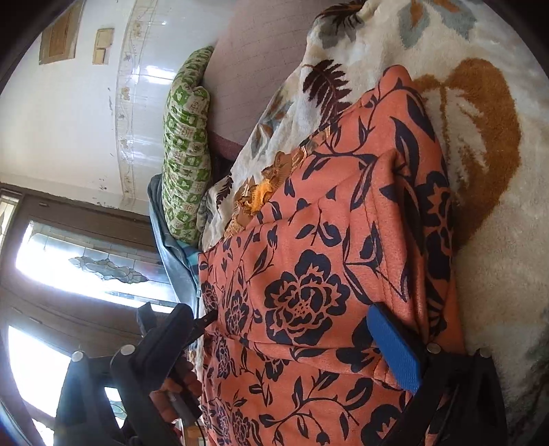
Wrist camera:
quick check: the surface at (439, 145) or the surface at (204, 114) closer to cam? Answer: the surface at (439, 145)
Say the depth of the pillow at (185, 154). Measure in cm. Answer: 46.4 cm
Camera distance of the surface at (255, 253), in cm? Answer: 22.3 cm
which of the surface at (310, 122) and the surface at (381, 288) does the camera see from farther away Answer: the surface at (310, 122)
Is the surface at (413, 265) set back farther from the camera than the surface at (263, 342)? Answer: no
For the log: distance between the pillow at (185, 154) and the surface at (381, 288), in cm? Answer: 52.8 cm
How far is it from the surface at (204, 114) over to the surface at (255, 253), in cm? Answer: 39.7 cm
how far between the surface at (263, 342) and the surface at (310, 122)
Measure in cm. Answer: 24.0 cm
